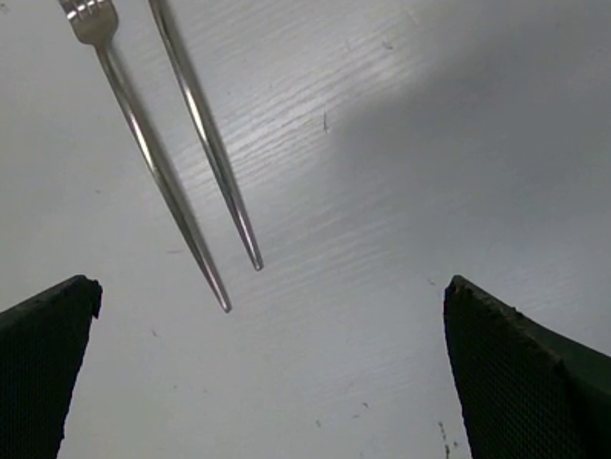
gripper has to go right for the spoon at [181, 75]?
No.
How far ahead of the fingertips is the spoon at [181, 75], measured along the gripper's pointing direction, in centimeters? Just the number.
18.2
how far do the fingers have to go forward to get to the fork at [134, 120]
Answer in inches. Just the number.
6.8
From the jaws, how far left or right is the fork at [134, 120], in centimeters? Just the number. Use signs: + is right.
-8.1
